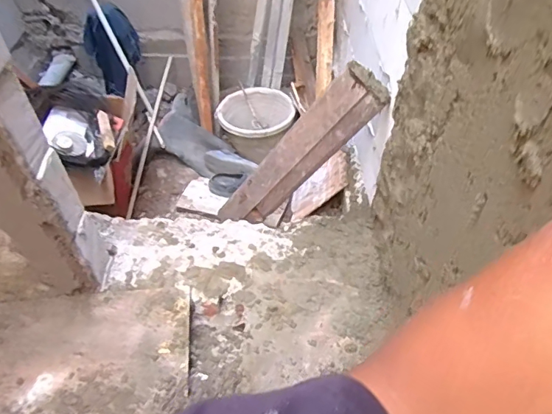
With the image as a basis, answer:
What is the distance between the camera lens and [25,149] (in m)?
0.86

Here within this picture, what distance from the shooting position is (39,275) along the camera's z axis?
3.717 feet

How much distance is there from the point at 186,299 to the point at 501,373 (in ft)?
3.32

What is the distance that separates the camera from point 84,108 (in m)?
1.65

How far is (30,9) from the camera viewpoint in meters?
1.90

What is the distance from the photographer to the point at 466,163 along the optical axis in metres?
0.62

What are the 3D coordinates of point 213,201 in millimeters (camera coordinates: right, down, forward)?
(-221, -20, 1655)

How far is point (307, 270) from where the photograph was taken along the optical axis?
1169mm

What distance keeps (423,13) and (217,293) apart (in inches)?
31.21

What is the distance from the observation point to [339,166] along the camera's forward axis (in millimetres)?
1508

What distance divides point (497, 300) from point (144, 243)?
1.18m

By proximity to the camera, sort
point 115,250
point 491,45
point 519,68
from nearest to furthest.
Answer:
point 519,68, point 491,45, point 115,250

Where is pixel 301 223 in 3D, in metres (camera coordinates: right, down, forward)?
(0.076, 0.048, 1.365)

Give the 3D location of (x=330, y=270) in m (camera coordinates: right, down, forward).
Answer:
(0.136, 0.159, 1.160)

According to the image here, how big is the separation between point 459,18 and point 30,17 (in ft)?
6.14

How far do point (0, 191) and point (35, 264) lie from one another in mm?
267

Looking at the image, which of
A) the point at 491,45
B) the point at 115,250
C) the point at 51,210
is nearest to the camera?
the point at 491,45

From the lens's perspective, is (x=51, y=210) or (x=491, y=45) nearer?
(x=491, y=45)

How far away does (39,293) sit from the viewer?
117.4 centimetres

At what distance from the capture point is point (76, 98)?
1.64 m

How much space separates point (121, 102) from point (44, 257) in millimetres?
767

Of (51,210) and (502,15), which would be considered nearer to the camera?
(502,15)

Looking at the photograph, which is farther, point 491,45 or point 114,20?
point 114,20
